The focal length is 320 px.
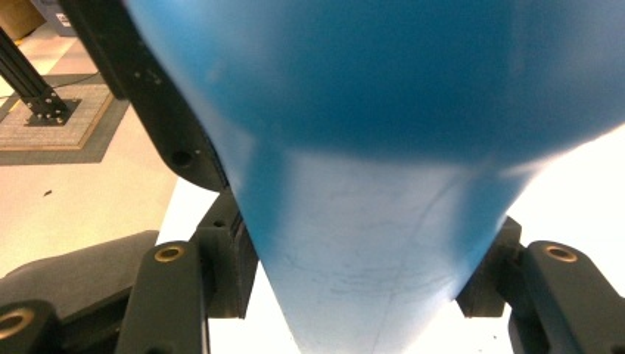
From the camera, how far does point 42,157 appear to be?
4.336 ft

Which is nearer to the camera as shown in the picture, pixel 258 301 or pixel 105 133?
pixel 258 301

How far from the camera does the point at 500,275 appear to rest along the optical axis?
0.075 meters

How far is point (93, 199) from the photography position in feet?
3.881

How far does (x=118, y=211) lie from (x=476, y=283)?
130.2 cm

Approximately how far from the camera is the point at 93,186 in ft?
3.997

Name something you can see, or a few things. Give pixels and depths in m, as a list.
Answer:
- bottle (369, 148): 0.038 m

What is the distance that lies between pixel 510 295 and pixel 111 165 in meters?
1.484

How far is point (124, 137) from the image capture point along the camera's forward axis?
1.385m

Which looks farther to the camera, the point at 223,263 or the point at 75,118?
the point at 75,118

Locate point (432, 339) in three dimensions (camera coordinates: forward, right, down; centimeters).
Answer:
(24.8, 9.4, 12.7)

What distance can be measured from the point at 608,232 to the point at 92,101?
5.988ft

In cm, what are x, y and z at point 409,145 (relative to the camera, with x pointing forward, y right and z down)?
(3.8, 1.1, -0.4)

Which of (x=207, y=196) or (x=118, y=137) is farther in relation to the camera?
(x=118, y=137)

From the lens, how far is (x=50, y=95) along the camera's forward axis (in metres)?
1.373

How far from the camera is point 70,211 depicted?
1153 mm

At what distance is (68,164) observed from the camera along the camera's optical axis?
1.293m

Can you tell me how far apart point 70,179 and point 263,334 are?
1349 mm
